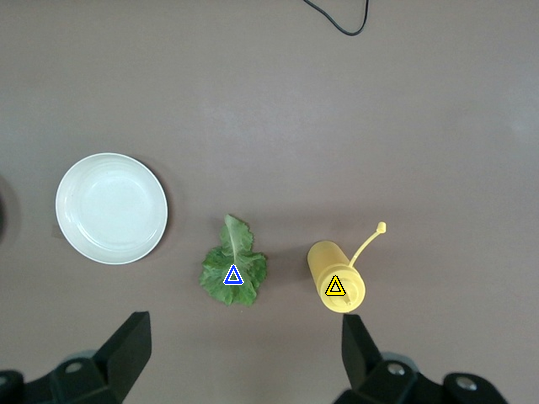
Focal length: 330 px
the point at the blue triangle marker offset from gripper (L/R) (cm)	left 5.4
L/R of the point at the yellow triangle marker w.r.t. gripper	right
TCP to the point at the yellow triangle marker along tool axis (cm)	26.0
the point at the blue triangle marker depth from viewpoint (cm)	58.8
